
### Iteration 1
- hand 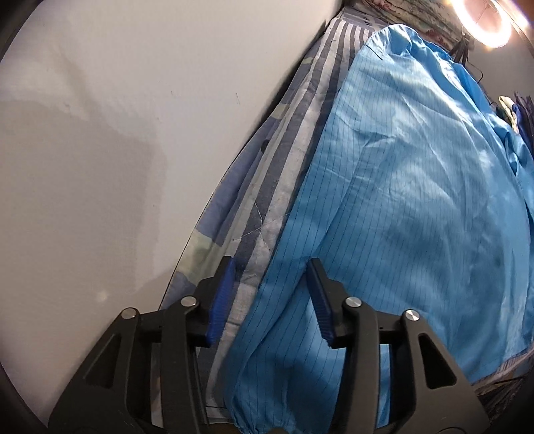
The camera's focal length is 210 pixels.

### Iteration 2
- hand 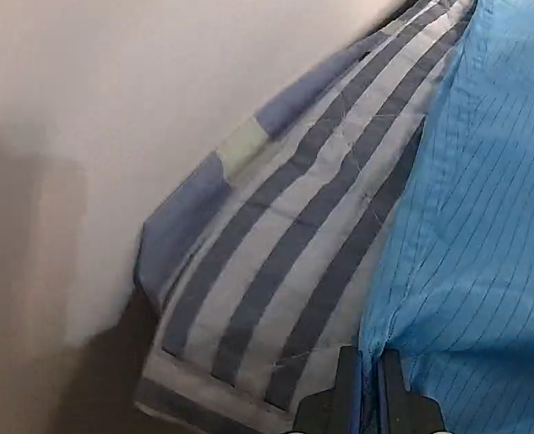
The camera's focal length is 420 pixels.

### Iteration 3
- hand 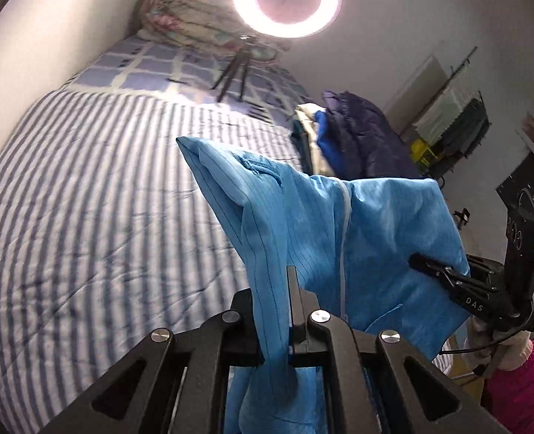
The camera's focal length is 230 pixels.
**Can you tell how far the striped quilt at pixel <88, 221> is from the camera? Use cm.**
It's roughly 23.8cm from the lens.

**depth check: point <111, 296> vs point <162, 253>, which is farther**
Point <162, 253>.

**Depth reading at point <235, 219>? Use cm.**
9.3cm.

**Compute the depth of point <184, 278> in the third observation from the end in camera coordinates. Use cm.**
Looks like 12.1cm.

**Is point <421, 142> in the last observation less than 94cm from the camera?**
no

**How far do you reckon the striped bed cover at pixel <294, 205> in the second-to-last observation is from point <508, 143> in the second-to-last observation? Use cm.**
Around 11.0cm, point to point.

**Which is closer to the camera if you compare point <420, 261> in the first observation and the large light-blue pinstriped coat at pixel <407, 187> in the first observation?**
point <420, 261> in the first observation

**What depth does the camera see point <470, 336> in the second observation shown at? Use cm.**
Point <470, 336> in the second observation shown sits about 12.6cm away.

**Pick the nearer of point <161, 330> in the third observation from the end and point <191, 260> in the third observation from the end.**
Point <161, 330> in the third observation from the end is closer.

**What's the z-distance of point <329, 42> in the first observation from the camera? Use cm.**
I'd say 26.4cm.

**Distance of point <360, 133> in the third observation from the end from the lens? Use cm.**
Maybe 16.2cm.

